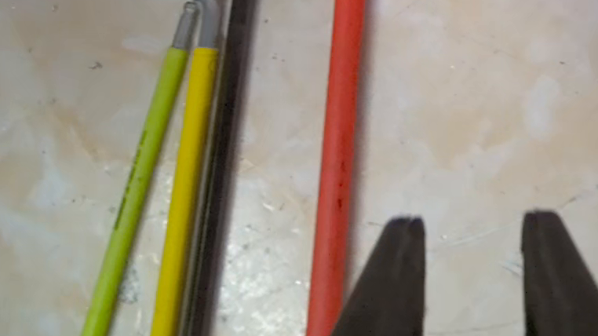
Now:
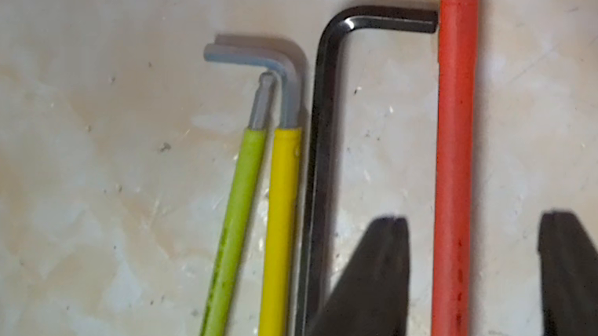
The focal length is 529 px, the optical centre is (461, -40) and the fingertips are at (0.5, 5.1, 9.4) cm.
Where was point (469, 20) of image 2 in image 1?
out of view
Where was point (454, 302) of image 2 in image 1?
[336, 189]
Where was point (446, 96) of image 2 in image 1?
[338, 20]
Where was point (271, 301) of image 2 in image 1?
[180, 198]
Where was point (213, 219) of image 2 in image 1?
[135, 127]
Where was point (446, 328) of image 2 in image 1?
[328, 213]
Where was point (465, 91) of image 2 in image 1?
[355, 17]
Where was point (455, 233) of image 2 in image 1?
[341, 136]
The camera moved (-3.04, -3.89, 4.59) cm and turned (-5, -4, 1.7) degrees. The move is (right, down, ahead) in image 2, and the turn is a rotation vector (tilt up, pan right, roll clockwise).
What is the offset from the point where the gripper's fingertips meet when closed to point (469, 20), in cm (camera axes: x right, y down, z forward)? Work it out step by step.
In image 1: out of view, so can't triangulate
Depth ≈ 18.6 cm
Right of the camera ≈ 0.3 cm
Down from the camera ≈ 1.9 cm
From the fingertips = (right, down, depth) - fingertips = (0.3, 1.9, 18.6) - (0.5, 5.1, 9.4) = (-0.2, -3.2, 9.2) cm
Is that point where the fingertips would close? no
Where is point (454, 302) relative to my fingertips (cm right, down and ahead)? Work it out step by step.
In image 1: (336, 189)
Lens distortion: small
Without the rotation = (336, 189) rotated by (5, 4, -1.7) degrees = (384, 136)
Shift in y = 136 - 302 = -166 px
Pixels from centre = 136 - (-40) = 176 px
Depth = (focal length * move down - pixels from centre * move ahead) / shift = (529 * (-3.89) - 176 * 4.59) / (-166) = (-2057.81 - 807.84) / (-166) = -2865.65 / (-166) = 17.3 cm
Right of the camera ≈ -0.2 cm
Down from the camera ≈ 10.5 cm
From the fingertips = (right, down, depth) - fingertips = (-0.2, 10.5, 17.3) - (0.5, 5.1, 9.4) = (-0.7, 5.4, 7.9) cm
Is that point where the fingertips would close? no
